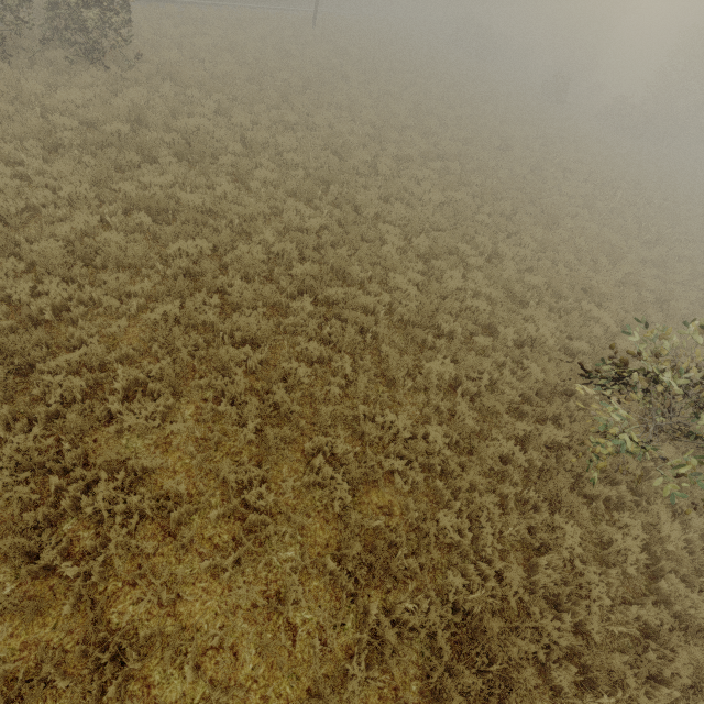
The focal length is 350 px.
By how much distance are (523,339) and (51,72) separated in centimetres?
1650

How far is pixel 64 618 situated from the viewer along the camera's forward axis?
392 centimetres

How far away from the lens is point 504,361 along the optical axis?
858cm

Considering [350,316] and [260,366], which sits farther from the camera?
[350,316]

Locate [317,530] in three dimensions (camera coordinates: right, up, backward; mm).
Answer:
(-511, -2634, -5188)

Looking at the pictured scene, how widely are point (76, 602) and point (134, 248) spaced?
6.01 meters

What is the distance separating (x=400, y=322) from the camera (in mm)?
8664

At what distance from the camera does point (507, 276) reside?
10555 mm

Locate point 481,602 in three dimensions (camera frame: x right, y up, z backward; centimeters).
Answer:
(168, -325, -457)

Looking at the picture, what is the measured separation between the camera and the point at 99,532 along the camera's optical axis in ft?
14.7

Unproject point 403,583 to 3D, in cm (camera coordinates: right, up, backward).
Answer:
(73, -332, -505)

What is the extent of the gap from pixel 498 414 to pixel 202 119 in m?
12.5

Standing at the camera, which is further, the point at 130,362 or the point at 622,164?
the point at 622,164

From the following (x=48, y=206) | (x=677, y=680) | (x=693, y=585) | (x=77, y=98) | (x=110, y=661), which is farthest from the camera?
(x=77, y=98)

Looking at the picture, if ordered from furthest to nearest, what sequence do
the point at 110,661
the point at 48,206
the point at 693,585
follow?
the point at 48,206
the point at 693,585
the point at 110,661

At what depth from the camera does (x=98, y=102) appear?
10.7 m

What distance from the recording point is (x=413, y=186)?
43.0 feet

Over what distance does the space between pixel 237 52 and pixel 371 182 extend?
11.3m

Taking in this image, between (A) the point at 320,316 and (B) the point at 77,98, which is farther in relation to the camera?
(B) the point at 77,98

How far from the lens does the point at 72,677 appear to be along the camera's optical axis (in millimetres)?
3652

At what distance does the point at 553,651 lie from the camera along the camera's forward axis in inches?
188
